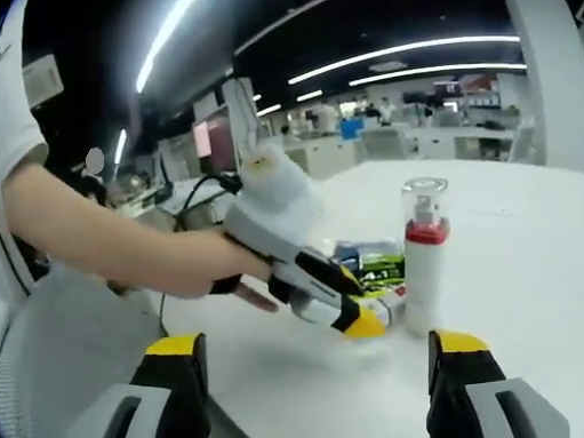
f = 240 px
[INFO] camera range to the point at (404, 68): 4.066 m.
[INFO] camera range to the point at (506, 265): 0.256 m.
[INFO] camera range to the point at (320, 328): 0.282 m.
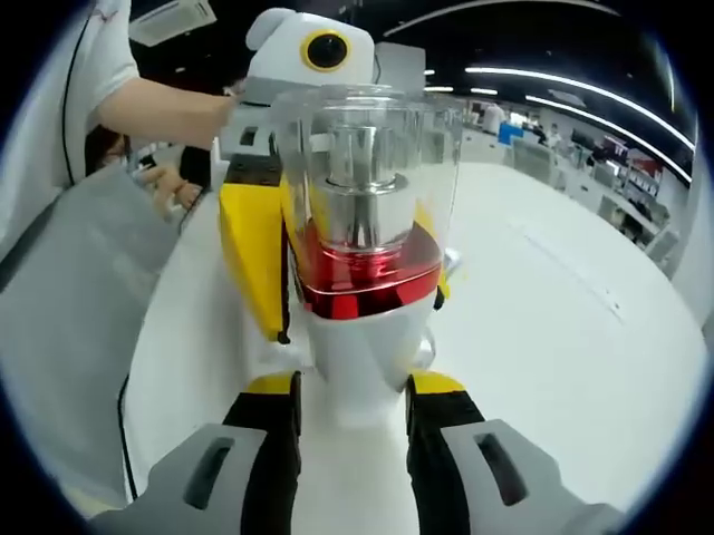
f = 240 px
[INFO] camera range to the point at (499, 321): 0.196 m.
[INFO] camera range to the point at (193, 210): 0.461 m.
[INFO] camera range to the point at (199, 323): 0.201 m.
